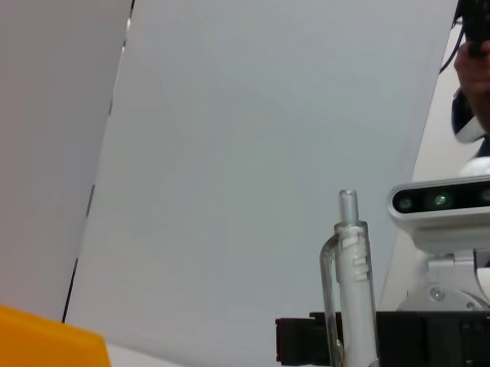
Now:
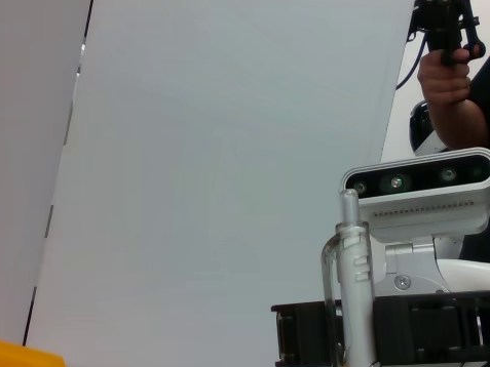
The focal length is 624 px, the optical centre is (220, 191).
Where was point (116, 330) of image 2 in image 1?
[151, 309]
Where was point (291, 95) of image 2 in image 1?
[330, 86]
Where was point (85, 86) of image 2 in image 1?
[128, 72]
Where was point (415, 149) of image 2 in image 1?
[456, 132]
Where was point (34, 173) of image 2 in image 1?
[77, 156]
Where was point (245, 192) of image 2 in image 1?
[280, 180]
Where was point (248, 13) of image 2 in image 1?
[290, 3]
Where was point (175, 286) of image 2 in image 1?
[208, 269]
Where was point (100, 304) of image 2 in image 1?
[136, 284]
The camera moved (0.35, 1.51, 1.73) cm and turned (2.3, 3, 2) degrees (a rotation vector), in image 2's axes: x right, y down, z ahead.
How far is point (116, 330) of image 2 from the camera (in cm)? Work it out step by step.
Same point in image 1: (151, 309)
Lens distortion: small
Without the rotation = (151, 309) rotated by (-2.3, -3, -2) degrees = (122, 339)
Disparity in y = 339 - 330 = 9 px, too small to triangulate
Depth ≈ 82.1 cm
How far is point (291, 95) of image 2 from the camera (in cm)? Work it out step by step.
Same point in image 1: (330, 86)
Lens distortion: small
Without the rotation = (330, 86) rotated by (-2.3, -3, -2) degrees = (293, 109)
Disparity in y = 109 - 95 = 14 px
Pixels from centre = 109 - 191 = -82 px
Depth = (focal length · move down - pixels from centre · move ahead) / disparity = (624 · 1.51 - (-82) · 1.73) / 14 = (942.24 - (-141.86)) / 14 = 1084.1 / 14 = 77.4 cm
